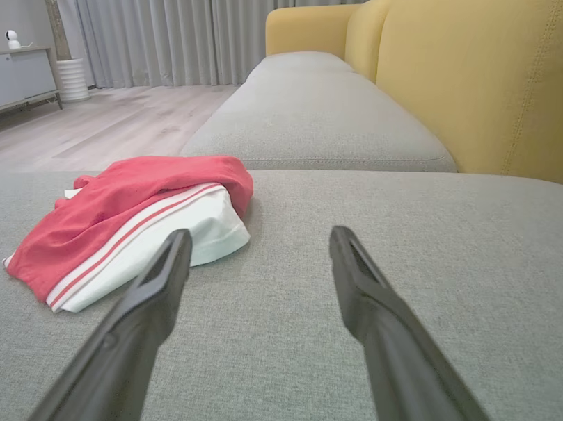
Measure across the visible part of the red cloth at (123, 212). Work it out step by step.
Physical size ~ 21.7 cm
Opposite edges: (9, 262), (241, 162)
Apparent size = sqrt((241 - 9)**2 + (262 - 162)**2) = 253 px
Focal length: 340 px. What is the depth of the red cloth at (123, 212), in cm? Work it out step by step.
Depth = focal length * physical size / apparent size = 340 * 21.7 / 253 = 29.2 cm
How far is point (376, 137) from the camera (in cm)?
65.6
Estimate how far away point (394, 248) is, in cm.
29.1
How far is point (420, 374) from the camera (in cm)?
6.1
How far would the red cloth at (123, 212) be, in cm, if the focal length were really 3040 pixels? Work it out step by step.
Depth = focal length * physical size / apparent size = 3040 * 21.7 / 253 = 260.7 cm
